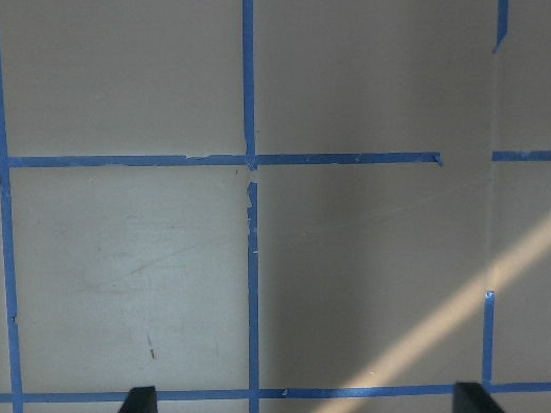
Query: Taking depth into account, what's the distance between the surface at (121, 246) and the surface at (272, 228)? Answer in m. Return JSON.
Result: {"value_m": 0.150}
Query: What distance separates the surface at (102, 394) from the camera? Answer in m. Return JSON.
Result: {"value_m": 0.486}
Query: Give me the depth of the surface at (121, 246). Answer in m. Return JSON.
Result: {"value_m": 0.475}
